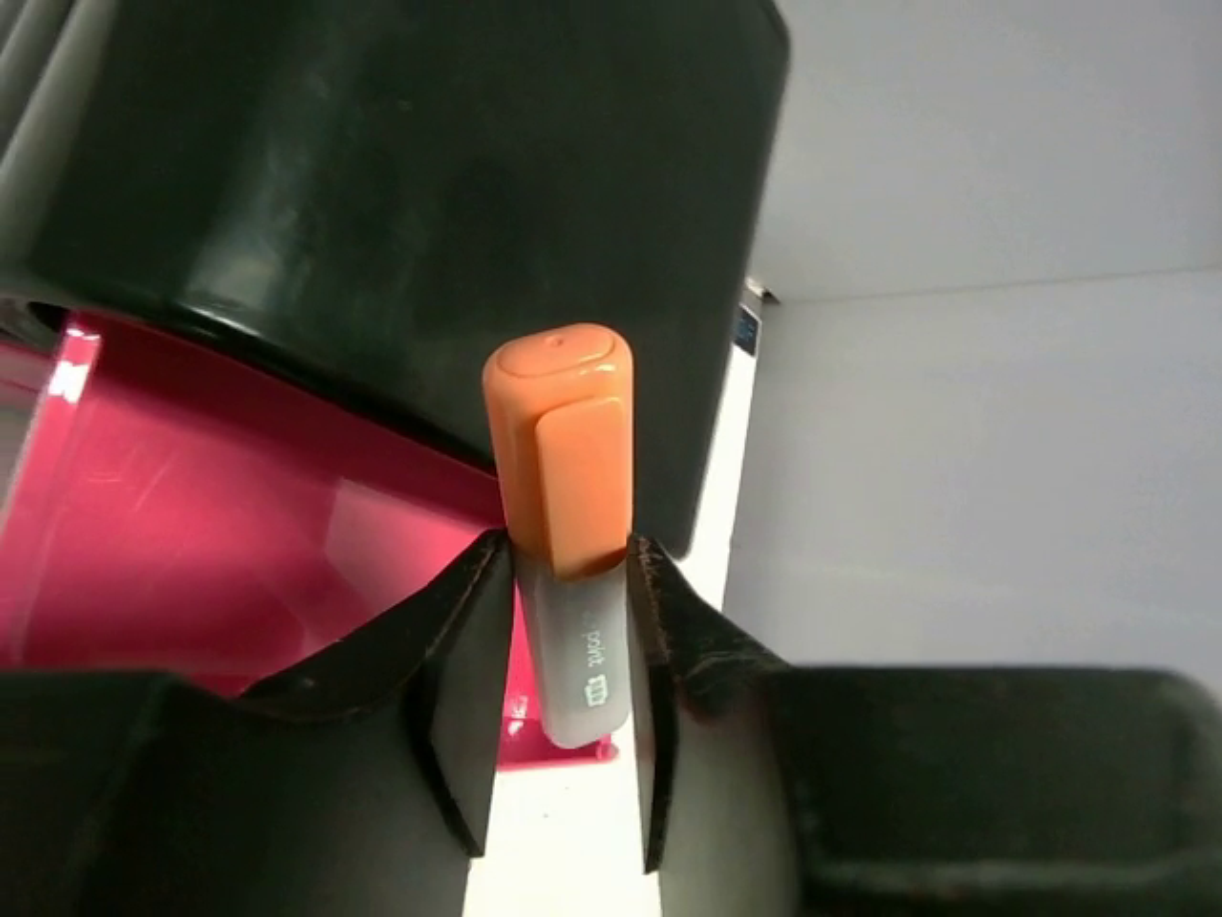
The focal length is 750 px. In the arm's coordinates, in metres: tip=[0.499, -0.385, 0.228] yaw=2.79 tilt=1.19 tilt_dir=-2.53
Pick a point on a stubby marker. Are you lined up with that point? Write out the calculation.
Stubby marker: at (560, 459)
Spot straight below the gripper: (569, 550)
Gap right in the image ~ -0.023 m
Gap up in the image ~ 0.018 m
Image right, in the arm's axes = (cos(yaw), sin(yaw)) = (cos(2.79), sin(2.79)) = (-0.939, 0.344)
Image up, in the arm's axes = (-sin(yaw), cos(yaw)) = (-0.344, -0.939)
Move = gap right * image right + gap up * image up = -0.023 * (-0.939, 0.344) + 0.018 * (-0.344, -0.939) = (0.015, -0.025) m
Target = tip + move = (0.499, -0.385) + (0.015, -0.025) = (0.514, -0.410) m
Distance to move = sqrt(0.015**2 + (-0.025)**2) = 0.029 m
Lined up (within 0.02 m)? 0.029 >= 0.02, so no
